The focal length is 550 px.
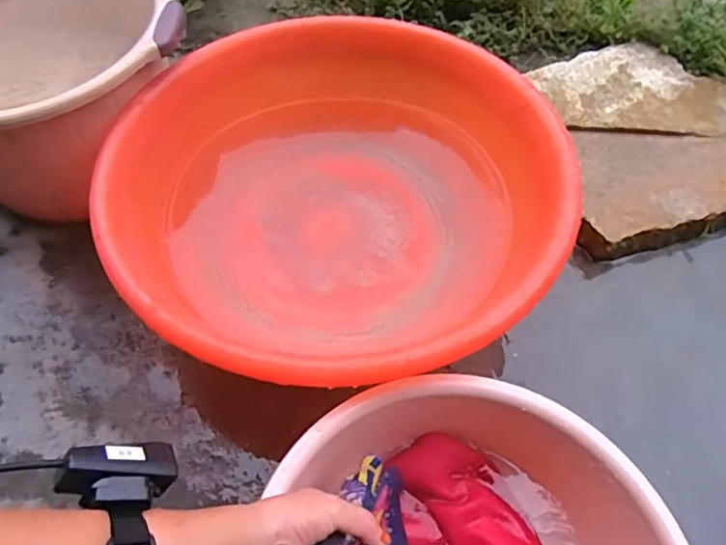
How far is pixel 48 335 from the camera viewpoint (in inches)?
26.70

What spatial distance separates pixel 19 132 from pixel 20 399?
12.17 inches

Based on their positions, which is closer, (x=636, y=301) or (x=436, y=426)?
(x=436, y=426)

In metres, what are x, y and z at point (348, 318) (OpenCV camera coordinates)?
(-0.019, 0.056, 0.669)

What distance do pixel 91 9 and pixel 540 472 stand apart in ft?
2.932

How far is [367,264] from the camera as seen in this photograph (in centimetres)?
70.4

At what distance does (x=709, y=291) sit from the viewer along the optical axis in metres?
0.772

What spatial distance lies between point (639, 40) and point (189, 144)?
0.785 m

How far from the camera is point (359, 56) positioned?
0.752 m

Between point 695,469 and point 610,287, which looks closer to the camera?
point 695,469

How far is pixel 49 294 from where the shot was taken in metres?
0.704

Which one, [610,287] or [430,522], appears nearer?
[430,522]

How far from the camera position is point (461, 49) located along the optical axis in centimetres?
71.6

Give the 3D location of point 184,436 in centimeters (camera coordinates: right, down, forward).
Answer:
(-20.1, 18.4, 61.5)

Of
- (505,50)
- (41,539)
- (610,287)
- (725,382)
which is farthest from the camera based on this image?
(505,50)

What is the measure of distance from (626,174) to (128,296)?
2.219 feet

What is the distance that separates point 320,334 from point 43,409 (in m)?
0.332

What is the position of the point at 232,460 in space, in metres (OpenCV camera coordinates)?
(-0.147, 0.211, 0.616)

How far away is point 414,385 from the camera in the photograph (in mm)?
513

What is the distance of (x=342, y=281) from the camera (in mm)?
689

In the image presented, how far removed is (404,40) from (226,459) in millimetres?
568

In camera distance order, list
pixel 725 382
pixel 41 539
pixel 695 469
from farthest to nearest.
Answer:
pixel 725 382 > pixel 695 469 > pixel 41 539

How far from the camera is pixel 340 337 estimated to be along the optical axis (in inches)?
25.83
